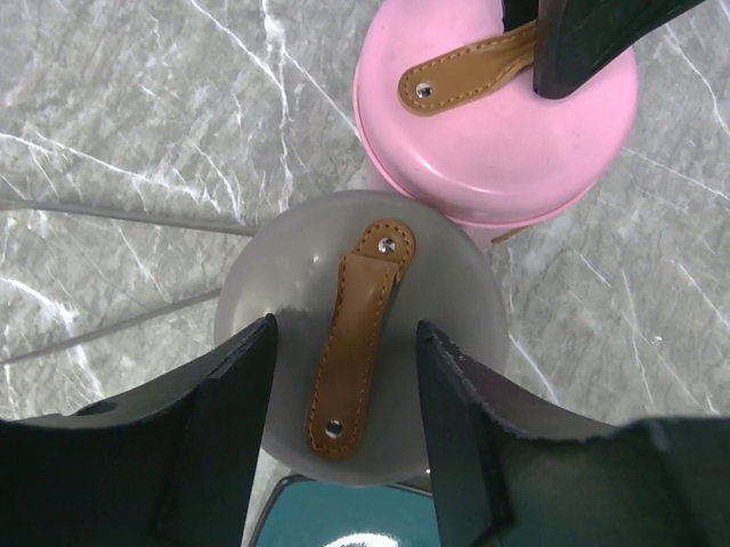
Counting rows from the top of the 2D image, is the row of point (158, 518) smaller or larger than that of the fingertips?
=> Larger.
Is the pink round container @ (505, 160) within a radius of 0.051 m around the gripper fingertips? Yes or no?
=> No.
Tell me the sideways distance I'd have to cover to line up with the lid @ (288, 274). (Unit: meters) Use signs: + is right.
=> -0.021
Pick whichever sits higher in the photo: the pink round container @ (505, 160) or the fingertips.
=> The pink round container @ (505, 160).
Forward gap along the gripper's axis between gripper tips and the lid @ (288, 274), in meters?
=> 0.018
